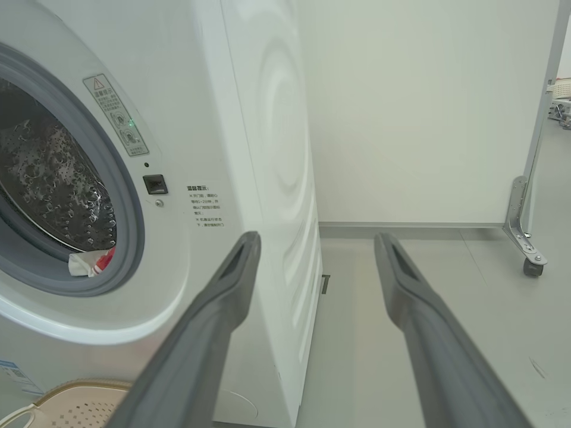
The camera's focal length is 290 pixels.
Comparing how far the spot at x=428, y=302 and the spot at x=223, y=208 are from the camera, the nearer is the spot at x=428, y=302.
The camera is separated from the spot at x=65, y=112 by 30.6 centimetres.
The spot at x=160, y=163 sits 31.6 centimetres from the camera.
The scene depth at the spot at x=416, y=85 is 78.9 centimetres.
The camera sees the spot at x=161, y=223 at a depth of 35.0 centimetres.
From where the picture was taken, the spot at x=495, y=339 is about 60.7 centimetres away.
The straight-line distance between the spot at x=160, y=163 and the spot at x=223, y=208 is 8.3 centimetres.
